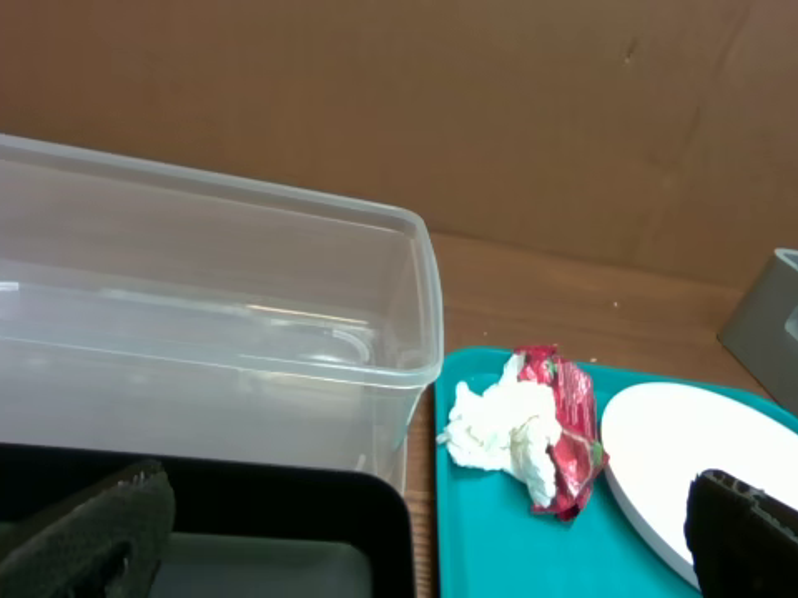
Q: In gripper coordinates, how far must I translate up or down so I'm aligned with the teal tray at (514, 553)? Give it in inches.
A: down: 6.7 inches
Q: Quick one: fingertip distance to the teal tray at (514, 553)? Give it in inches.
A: 8.5 inches
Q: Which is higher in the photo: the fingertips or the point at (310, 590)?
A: the fingertips
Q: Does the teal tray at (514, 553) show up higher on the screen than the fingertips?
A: no
